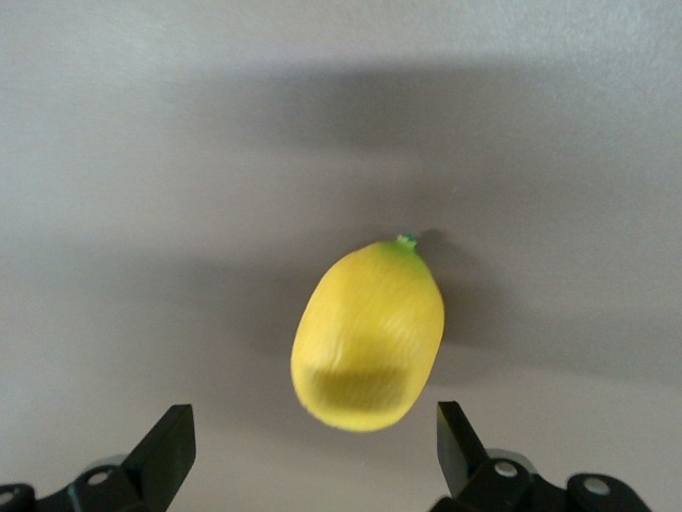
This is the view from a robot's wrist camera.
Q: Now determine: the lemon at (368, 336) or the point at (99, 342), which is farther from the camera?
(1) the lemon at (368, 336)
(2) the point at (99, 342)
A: 2
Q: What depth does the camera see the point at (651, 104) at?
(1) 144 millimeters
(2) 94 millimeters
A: 1
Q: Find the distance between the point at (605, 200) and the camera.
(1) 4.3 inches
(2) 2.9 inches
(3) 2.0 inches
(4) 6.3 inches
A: 4
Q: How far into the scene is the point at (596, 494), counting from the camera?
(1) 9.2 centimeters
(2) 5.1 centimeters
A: 1
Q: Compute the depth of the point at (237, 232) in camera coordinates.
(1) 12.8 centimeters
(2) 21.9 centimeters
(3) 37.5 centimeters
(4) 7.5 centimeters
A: 2
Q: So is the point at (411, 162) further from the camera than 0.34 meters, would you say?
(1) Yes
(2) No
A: 2
